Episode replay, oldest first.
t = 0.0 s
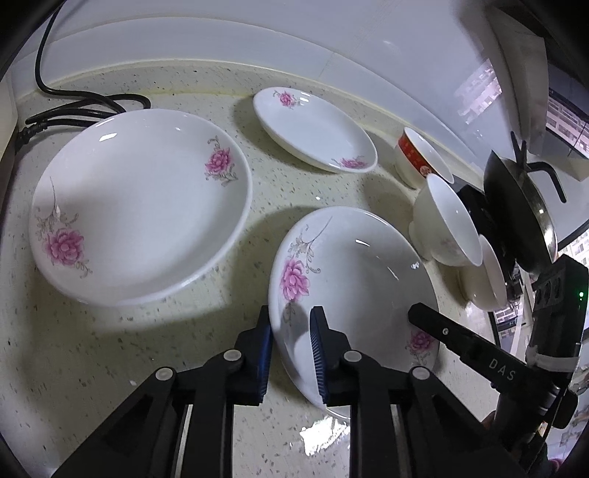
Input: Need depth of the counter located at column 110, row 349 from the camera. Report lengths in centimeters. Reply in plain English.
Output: The distance between the camera and the counter located at column 110, row 349 comes out to 8.7 cm.
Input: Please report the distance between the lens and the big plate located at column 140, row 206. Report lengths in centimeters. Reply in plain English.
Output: From where the picture was taken, the big plate located at column 140, row 206 is about 12.0 cm away.
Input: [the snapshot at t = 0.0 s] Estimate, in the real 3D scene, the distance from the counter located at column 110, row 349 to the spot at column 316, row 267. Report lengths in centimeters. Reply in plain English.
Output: As the crow flies, the counter located at column 110, row 349 to the spot at column 316, row 267 is 14.3 cm.
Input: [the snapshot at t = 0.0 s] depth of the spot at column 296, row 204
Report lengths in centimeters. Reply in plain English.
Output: The scene depth at the spot at column 296, row 204 is 19.2 cm.
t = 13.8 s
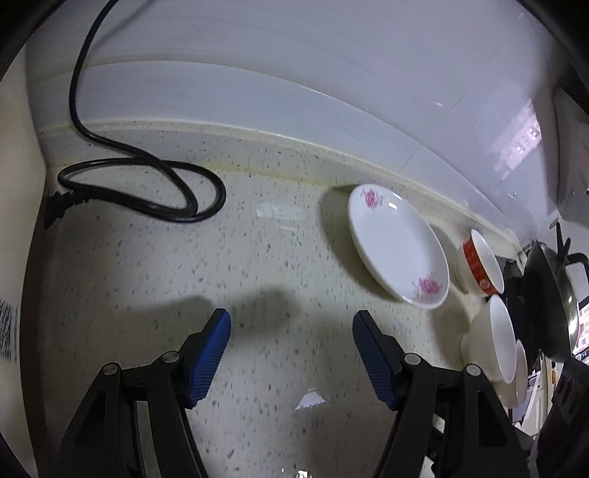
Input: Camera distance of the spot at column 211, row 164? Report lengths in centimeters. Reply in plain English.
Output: Relative to the camera, the spot at column 211, row 164 sits at a depth of 18.9 cm.
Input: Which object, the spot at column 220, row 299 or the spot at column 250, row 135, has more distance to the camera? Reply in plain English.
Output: For the spot at column 220, row 299 versus the spot at column 250, row 135, the deeper object is the spot at column 250, row 135.
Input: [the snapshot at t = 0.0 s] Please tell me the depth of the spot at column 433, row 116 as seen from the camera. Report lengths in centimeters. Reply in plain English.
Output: From where the picture was taken, the spot at column 433, row 116 is about 33.9 cm away.
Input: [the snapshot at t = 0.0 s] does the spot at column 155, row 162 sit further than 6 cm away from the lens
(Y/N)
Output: Y
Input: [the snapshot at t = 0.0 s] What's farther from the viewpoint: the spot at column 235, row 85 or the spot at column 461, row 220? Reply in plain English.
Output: Of the pair the spot at column 235, row 85 and the spot at column 461, row 220, the one farther out is the spot at column 461, row 220.
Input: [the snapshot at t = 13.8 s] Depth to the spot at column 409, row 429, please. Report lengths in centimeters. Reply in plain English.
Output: The estimated depth of the spot at column 409, row 429 from the camera is 4.1 cm.
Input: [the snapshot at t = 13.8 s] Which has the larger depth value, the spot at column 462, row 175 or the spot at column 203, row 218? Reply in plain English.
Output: Between the spot at column 462, row 175 and the spot at column 203, row 218, the object deeper in the scene is the spot at column 462, row 175.
